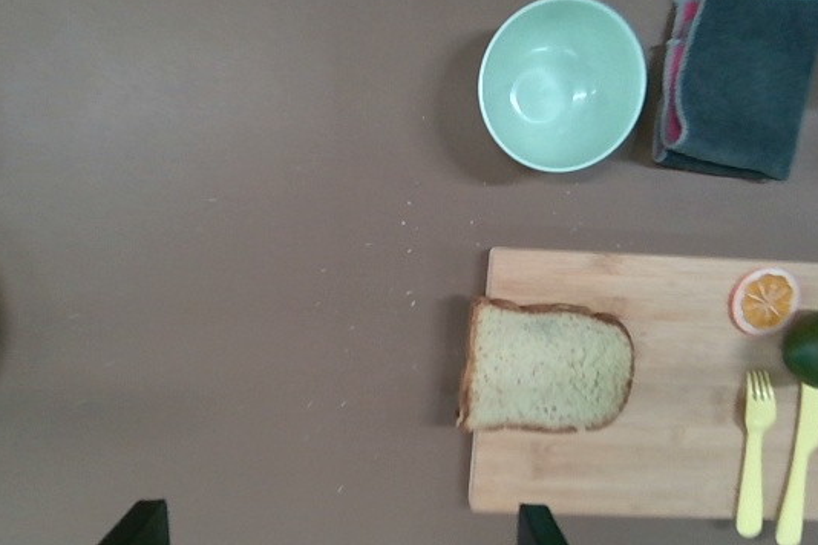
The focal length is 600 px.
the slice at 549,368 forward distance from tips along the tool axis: 13 in.
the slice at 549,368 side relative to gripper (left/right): Right.
